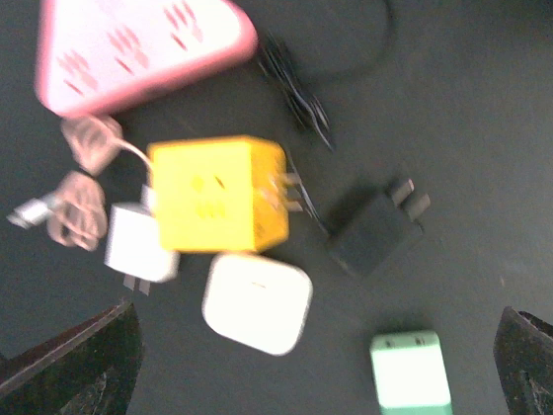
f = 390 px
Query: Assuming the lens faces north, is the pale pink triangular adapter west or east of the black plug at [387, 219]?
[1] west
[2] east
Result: 1
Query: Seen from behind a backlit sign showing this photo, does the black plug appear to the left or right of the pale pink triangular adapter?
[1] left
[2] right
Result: 1
